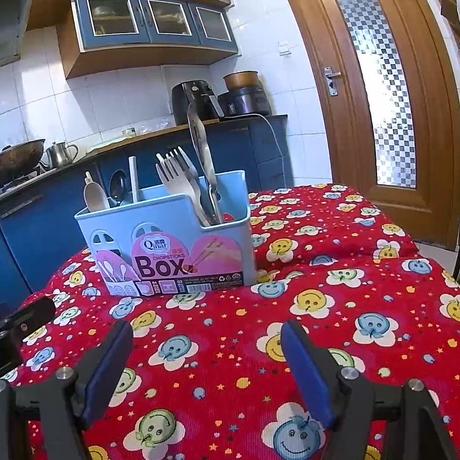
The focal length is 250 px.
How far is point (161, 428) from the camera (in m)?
0.133
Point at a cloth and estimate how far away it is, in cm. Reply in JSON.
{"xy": [205, 406], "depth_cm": 14.2}
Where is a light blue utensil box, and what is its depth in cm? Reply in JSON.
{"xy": [169, 255], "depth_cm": 24.9}
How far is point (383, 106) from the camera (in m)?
0.911
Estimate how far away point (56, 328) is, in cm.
26.1
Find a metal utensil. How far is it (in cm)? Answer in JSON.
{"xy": [174, 179], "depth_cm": 26.4}
